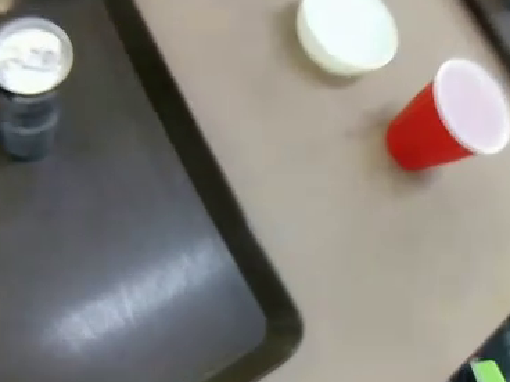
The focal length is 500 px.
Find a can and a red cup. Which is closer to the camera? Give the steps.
Can: at (31, 49), depth ≈ 26.1 cm
Red cup: at (459, 118), depth ≈ 44.0 cm
Depths: 26.1 < 44.0
Closer to the camera: can
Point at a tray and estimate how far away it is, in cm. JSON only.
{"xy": [58, 289], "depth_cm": 34.4}
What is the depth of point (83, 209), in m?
0.371
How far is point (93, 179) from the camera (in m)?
0.381
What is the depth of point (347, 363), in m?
0.453
